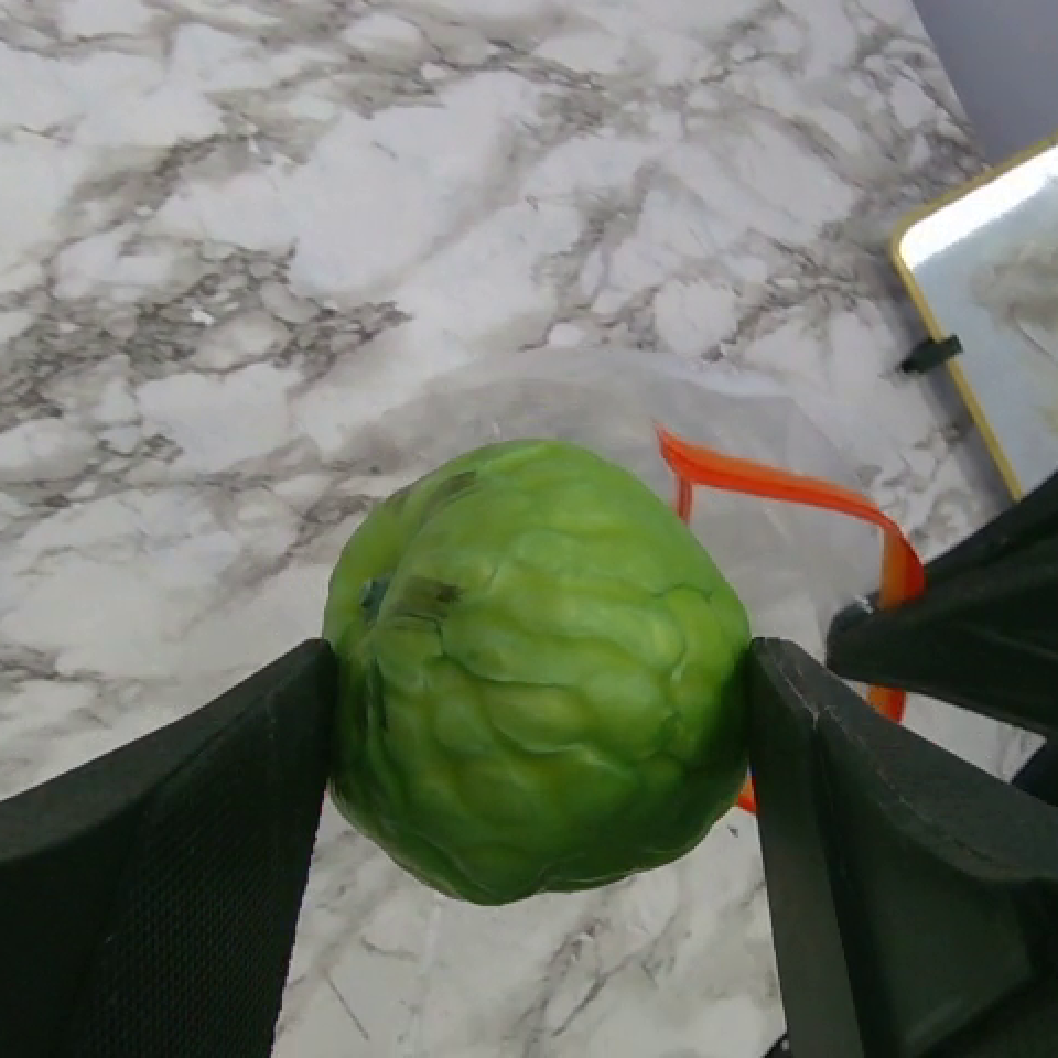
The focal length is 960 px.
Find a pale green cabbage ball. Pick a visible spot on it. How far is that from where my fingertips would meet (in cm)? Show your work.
Where the fingertips would meet: pixel (541, 660), depth ≈ 14.9 cm
Pale green cabbage ball: pixel (538, 668), depth ≈ 11.9 cm
Forward = object depth - fingertip depth = 11.9 - 14.9 = -3.0 cm
Right of the fingertips ≈ 0.1 cm
Down from the fingertips ≈ -0.3 cm
Distance = sqrt(forward^2 + right^2 + down^2) = sqrt((-3.0)^2 + 0.1^2 + (-0.3)^2) = 3.0 cm
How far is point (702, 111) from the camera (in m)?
0.576
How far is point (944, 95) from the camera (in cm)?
74.2
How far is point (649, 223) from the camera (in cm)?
52.7
